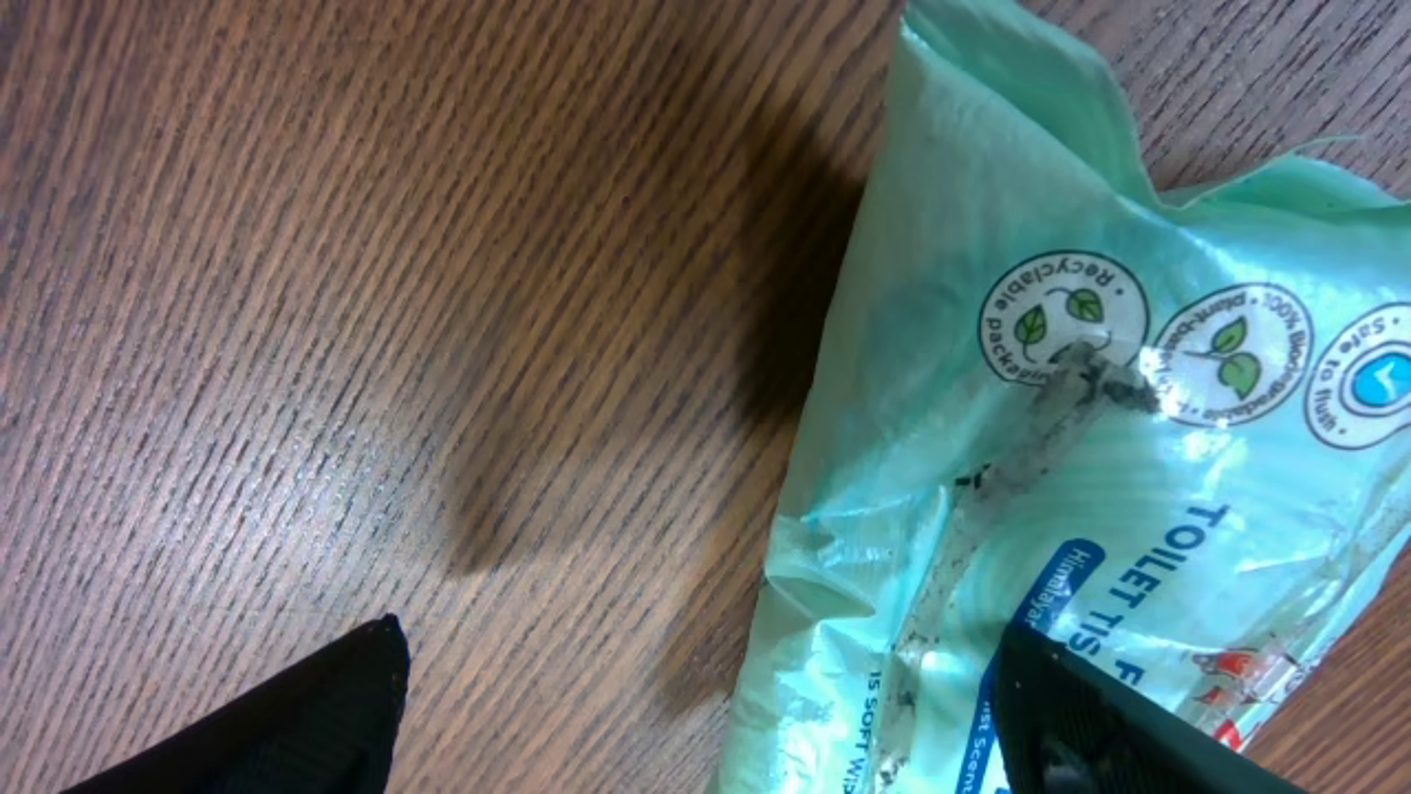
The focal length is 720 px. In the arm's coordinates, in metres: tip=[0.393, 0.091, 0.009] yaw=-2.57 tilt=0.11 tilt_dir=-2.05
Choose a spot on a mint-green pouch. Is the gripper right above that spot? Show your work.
Mint-green pouch: at (1158, 517)
Where the gripper would land: (685, 556)
Gap right in the picture ≈ 0.055 m
Gap up in the picture ≈ 0.022 m
Picture right, in the arm's axes = (cos(yaw), sin(yaw)) = (cos(-2.57), sin(-2.57)) = (-0.841, -0.541)
Picture up, in the arm's axes = (-sin(yaw), cos(yaw)) = (0.541, -0.841)
Move = gap right × picture right + gap up × picture up = 0.055 × (-0.841, -0.541) + 0.022 × (0.541, -0.841) = (-0.034, -0.048) m
New position = tip + move = (0.393, 0.091) + (-0.034, -0.048) = (0.359, 0.043) m
Length of the move = √((-0.034)² + (-0.048)²) = 0.059 m
Lined up (within 0.02 m)? 0.059 ≥ 0.02, so no
